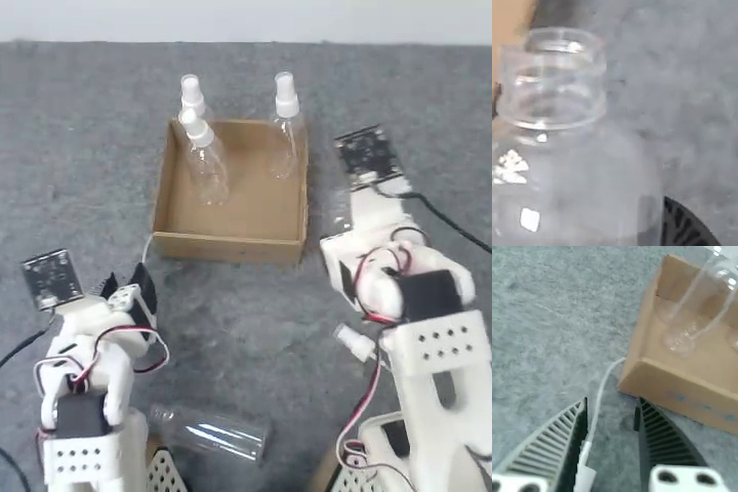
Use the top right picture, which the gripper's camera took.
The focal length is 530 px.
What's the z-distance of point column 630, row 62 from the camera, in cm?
25.9cm.
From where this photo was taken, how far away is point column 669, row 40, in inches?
10.5in.
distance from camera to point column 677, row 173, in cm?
25.1cm.
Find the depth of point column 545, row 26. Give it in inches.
10.1in.
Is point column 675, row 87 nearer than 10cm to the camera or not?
No.
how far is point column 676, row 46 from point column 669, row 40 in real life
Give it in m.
0.005m.
